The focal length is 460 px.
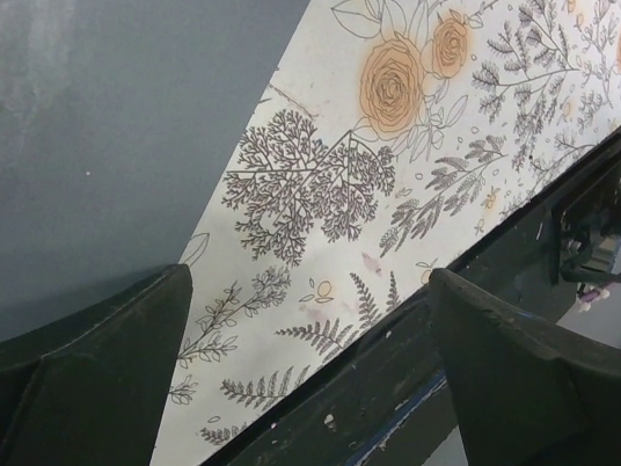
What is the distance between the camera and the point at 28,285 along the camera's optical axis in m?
0.124

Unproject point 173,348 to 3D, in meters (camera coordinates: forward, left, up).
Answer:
(0.137, 0.041, -0.035)

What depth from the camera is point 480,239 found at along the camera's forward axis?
27.0 cm

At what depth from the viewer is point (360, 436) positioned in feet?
0.817

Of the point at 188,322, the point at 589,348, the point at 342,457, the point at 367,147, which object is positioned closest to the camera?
the point at 589,348

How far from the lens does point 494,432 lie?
98 millimetres

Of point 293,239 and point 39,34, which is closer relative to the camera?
point 39,34

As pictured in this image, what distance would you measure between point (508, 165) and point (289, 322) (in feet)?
0.551

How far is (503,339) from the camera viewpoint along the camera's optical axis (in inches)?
3.63

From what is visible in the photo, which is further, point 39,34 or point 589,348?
point 39,34

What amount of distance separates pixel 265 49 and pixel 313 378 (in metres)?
0.145

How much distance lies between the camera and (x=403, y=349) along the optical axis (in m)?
0.253

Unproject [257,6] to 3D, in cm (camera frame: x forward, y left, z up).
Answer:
(14.3, 1.7, 7.3)

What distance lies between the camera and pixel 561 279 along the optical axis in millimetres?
371

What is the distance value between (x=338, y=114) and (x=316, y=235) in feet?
0.162

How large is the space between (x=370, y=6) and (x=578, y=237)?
0.276 metres

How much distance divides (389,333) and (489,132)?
0.121m

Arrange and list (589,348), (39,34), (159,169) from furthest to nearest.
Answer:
(159,169)
(39,34)
(589,348)

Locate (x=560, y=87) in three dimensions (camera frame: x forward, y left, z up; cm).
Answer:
(28.4, -15.9, 9.2)

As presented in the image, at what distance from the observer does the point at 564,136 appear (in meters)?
0.306

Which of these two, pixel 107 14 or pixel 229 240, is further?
pixel 229 240

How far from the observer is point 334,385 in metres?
0.225

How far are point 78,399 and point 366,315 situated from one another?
0.511ft
